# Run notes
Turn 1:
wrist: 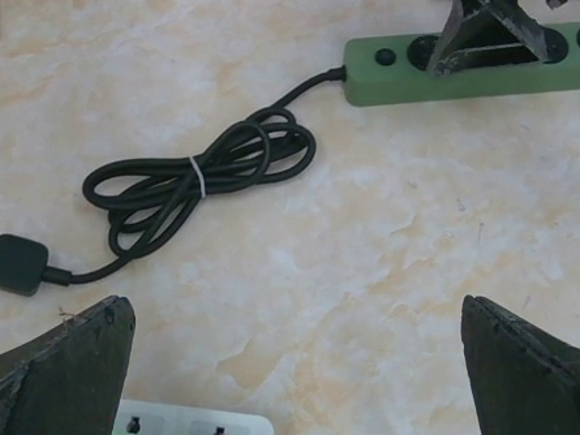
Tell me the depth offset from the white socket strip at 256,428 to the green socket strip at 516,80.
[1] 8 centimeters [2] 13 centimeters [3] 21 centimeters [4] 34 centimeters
[2] 13 centimeters
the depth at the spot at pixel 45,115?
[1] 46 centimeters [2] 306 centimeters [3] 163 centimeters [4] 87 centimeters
[1] 46 centimeters
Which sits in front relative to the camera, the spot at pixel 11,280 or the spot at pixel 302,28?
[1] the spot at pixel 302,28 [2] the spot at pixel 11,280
[2] the spot at pixel 11,280
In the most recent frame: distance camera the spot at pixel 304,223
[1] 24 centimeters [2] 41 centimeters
[2] 41 centimeters
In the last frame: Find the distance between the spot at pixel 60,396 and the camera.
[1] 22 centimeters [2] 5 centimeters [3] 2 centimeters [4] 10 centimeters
[4] 10 centimeters
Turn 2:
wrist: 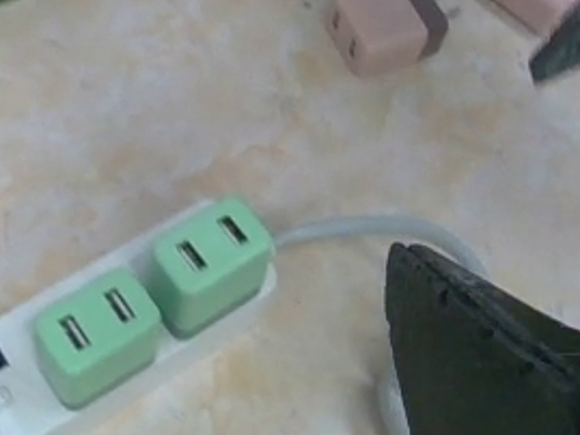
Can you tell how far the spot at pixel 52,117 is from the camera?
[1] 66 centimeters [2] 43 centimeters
[2] 43 centimeters
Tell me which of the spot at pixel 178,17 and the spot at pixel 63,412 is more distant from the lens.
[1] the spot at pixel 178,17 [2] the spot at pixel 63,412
[1] the spot at pixel 178,17
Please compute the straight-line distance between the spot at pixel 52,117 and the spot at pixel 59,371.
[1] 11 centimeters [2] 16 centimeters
[2] 16 centimeters
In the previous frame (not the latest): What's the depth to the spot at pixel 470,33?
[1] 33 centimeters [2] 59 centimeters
[1] 33 centimeters
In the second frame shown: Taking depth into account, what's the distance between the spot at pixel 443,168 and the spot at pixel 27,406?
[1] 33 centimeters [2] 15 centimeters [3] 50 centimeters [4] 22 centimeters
[4] 22 centimeters
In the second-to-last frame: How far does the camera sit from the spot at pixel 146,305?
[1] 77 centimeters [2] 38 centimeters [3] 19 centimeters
[2] 38 centimeters
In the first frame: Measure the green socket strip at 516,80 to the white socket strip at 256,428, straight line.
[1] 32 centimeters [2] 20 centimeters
[1] 32 centimeters
